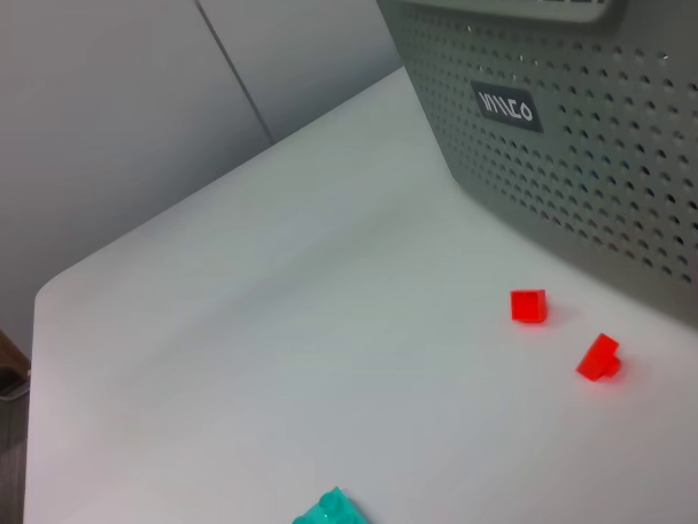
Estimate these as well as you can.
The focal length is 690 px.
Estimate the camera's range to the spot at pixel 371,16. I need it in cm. 78.1
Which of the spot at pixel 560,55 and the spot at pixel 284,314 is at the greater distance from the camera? spot at pixel 284,314
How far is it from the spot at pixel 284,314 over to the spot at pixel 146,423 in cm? 11.2
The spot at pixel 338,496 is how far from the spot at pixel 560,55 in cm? 21.1
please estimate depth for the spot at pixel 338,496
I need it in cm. 31.7
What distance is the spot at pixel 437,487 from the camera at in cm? 31.2
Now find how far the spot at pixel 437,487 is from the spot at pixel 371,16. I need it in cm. 60.0
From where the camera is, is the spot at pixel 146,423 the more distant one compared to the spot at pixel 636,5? yep
